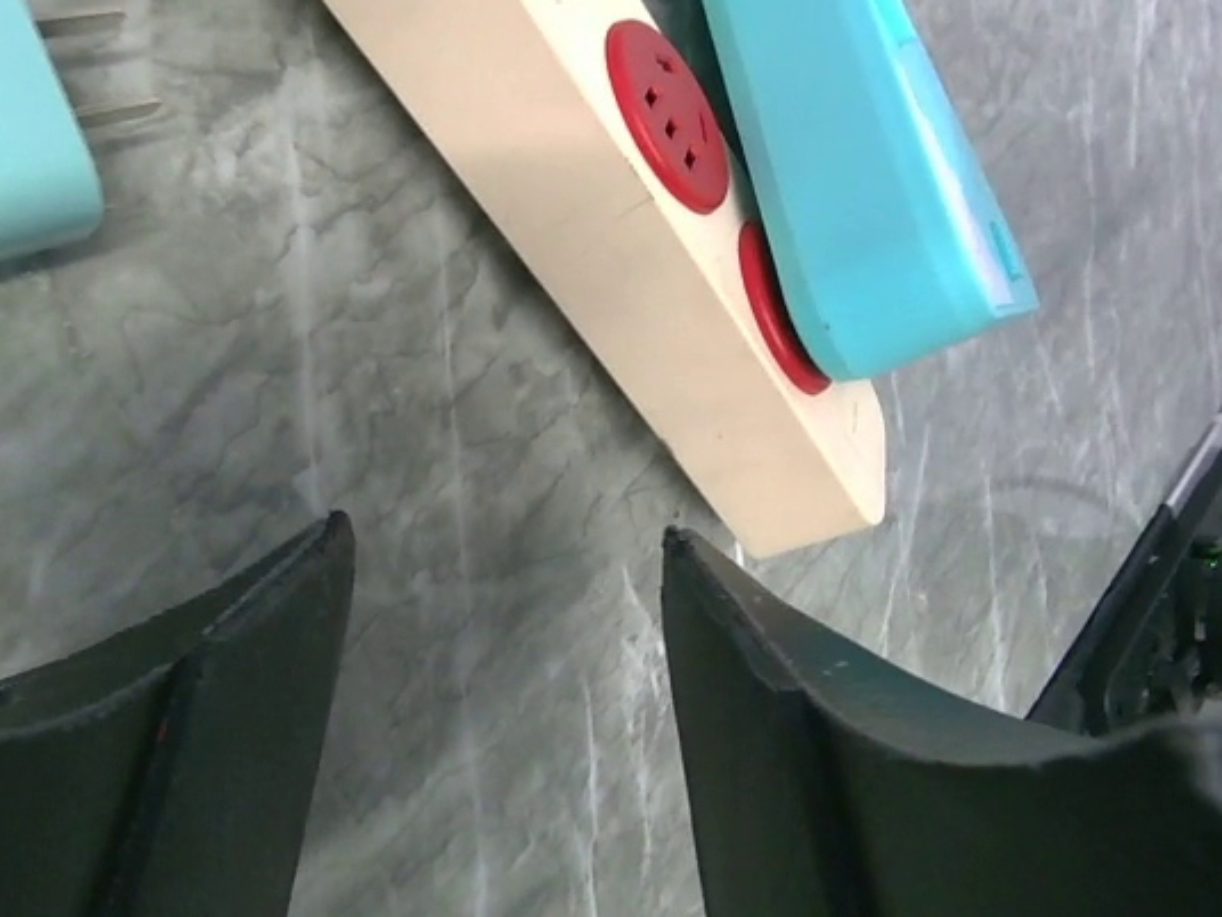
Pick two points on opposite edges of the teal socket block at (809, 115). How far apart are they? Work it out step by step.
True span ≈ 3.7 cm
Edge pixels: (742, 144), (931, 64)
Span in the image = √((931 − 742)² + (144 − 64)²) = 205 px
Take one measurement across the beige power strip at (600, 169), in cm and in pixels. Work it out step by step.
True span ≈ 4.5 cm
Edge pixels: (509, 240), (701, 93)
Span in the image = √((701 − 509)² + (240 − 93)²) = 242 px
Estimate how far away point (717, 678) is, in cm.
10.0
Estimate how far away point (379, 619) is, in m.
0.162
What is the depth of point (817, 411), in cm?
17.3
